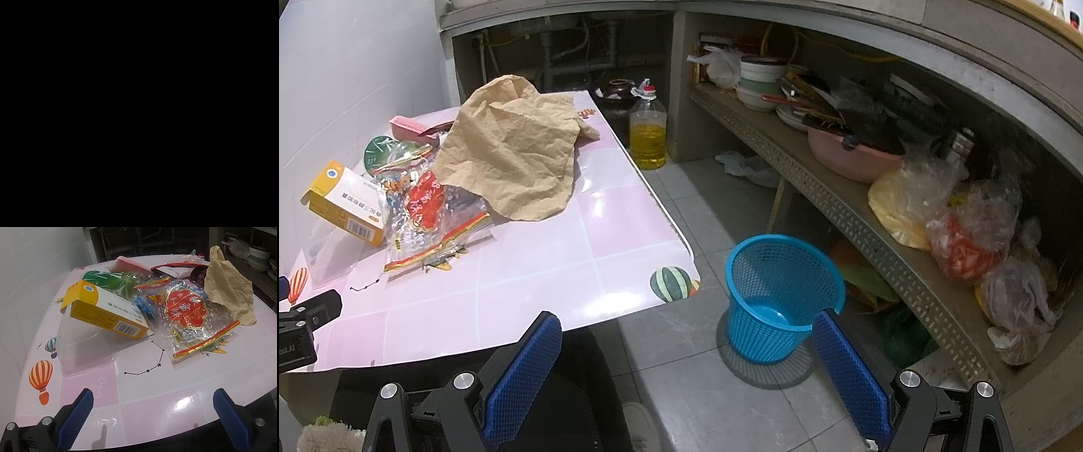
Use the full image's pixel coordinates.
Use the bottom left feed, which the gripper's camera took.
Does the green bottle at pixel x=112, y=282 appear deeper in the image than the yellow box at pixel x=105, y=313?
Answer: Yep.
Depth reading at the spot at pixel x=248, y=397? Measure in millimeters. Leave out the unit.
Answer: 141
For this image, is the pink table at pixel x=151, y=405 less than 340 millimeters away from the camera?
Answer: Yep.
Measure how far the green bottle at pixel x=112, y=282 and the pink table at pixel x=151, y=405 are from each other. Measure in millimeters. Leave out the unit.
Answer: 242
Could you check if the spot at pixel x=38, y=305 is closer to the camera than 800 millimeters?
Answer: Yep.
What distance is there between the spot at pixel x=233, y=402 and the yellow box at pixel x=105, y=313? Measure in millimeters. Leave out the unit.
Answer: 168
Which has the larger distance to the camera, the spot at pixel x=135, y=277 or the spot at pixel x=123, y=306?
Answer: spot at pixel x=135, y=277
